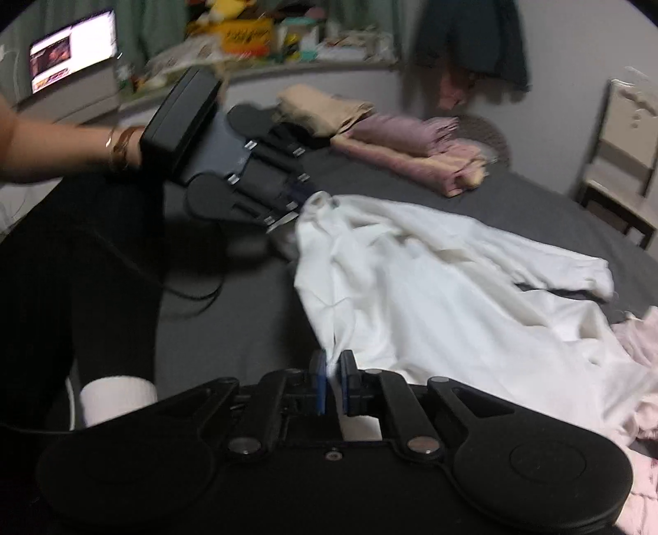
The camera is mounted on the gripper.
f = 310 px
Distance of point x=559, y=402 from the lens, in metres? Just the number.

0.184

Which is closer to the camera if you compare point x=487, y=403 and point x=540, y=352?

point x=487, y=403

which is nearer, point x=133, y=339 or point x=177, y=303

point x=133, y=339

From the camera's point of view, which is nearer: point x=290, y=401 or point x=580, y=212?

point x=290, y=401

Can you estimate how far point x=540, y=352 is from point x=133, y=339, in metres? Just the number.

0.357

How far is point x=487, y=403 to point x=177, y=303, in metres? Just the number.

0.313

Work out how far point x=580, y=212 is from point x=290, y=401. (in metres) Just the number.

0.670

